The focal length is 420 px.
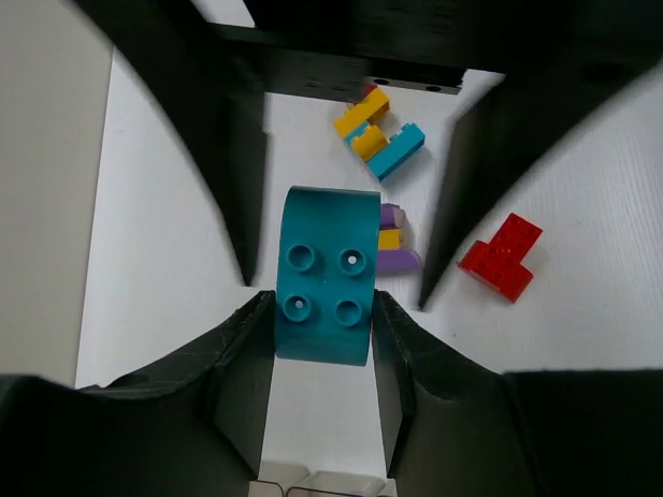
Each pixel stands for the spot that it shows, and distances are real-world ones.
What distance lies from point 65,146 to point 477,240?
0.540m

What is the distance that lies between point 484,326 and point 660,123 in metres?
0.248

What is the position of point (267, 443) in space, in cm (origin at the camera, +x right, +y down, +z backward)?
(-6.8, 20.6, -44.0)

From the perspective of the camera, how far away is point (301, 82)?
14.6cm

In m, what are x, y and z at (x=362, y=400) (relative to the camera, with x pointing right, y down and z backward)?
(0.031, 0.152, -0.417)

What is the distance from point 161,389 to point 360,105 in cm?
42.1

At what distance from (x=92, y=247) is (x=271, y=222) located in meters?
0.275

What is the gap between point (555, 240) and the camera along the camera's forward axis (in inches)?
15.32

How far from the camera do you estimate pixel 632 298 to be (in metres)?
0.358

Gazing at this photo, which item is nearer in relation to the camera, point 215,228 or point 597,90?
point 597,90

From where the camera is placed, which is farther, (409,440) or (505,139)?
(505,139)

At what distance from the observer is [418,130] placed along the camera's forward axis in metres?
0.420

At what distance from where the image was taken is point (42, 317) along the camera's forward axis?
514 mm

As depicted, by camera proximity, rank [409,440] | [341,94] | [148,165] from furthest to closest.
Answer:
[148,165]
[341,94]
[409,440]

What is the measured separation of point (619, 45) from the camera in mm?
75

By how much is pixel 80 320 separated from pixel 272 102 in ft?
1.260

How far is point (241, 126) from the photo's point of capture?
0.122 metres

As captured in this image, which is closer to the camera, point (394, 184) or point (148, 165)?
point (394, 184)

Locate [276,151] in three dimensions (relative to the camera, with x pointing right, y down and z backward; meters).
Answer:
(-0.067, -0.118, -0.515)

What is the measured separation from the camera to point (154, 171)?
57.5 cm

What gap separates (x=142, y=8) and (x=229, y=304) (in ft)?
1.411

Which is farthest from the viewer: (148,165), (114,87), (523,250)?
(114,87)

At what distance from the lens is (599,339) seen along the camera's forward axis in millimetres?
360
